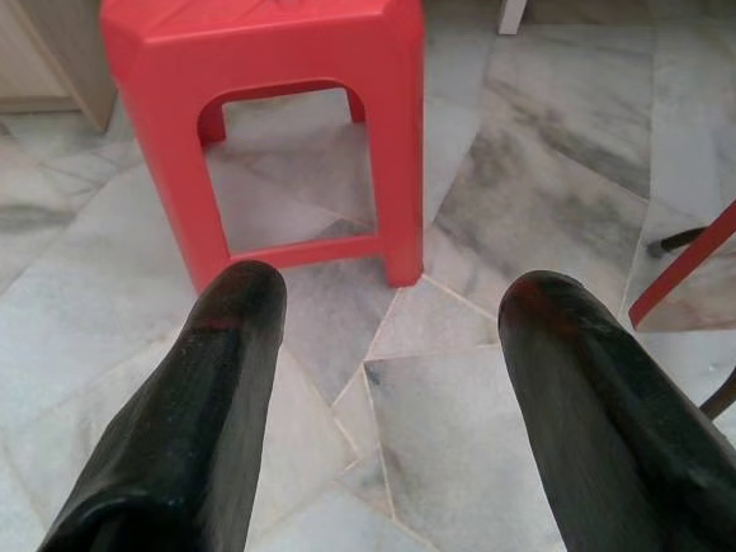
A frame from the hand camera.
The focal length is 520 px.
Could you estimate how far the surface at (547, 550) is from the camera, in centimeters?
~63.5cm
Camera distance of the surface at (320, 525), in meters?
~0.647m
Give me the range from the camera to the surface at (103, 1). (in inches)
~16.6in
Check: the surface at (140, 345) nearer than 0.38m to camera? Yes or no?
no
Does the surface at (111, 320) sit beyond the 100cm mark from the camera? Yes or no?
no
